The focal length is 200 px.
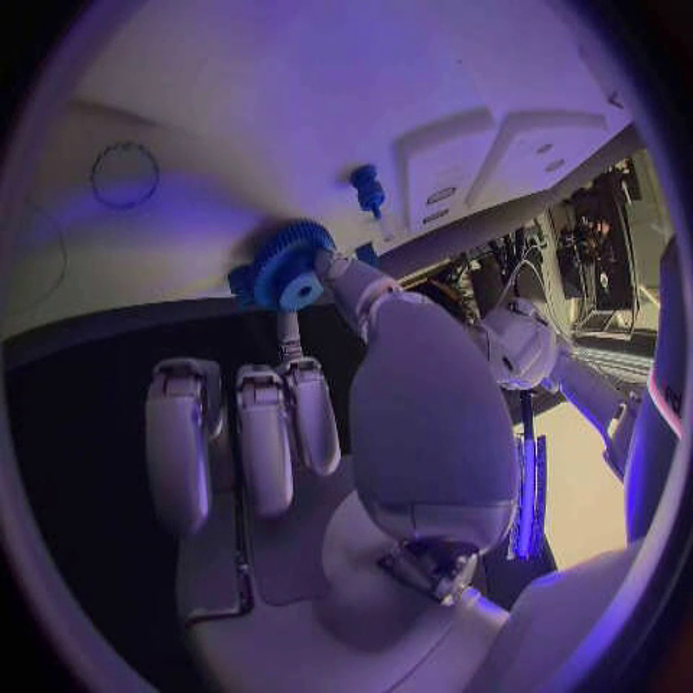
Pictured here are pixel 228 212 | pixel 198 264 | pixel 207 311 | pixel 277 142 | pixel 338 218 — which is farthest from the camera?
pixel 207 311

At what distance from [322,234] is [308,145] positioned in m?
0.058

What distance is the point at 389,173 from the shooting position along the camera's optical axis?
9.0 centimetres

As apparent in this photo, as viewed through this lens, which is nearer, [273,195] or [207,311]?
[273,195]

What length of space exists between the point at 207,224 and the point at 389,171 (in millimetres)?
95

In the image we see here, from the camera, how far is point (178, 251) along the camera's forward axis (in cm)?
7.2

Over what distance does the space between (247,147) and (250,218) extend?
0.124 ft

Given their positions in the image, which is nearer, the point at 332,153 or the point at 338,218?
the point at 332,153

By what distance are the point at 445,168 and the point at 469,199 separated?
0.267 ft

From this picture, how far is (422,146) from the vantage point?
6.7cm

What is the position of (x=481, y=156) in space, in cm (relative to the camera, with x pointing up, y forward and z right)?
(9.5, 8.0, 8.7)

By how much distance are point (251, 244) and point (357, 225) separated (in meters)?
0.081

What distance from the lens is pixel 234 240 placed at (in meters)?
0.092

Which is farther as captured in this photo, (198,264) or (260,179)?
(198,264)

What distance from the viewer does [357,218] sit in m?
0.130

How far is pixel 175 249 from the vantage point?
0.070m

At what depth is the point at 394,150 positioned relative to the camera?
0.074 meters

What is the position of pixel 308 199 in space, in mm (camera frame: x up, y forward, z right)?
(62, 91, -18)

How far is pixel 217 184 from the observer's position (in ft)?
0.179

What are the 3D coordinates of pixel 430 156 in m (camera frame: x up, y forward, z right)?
(0.075, 0.073, 0.044)

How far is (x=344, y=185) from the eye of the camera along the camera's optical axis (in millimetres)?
90

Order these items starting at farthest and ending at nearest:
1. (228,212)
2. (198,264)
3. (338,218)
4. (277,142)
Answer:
1. (338,218)
2. (198,264)
3. (228,212)
4. (277,142)

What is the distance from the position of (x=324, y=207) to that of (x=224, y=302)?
0.147 m
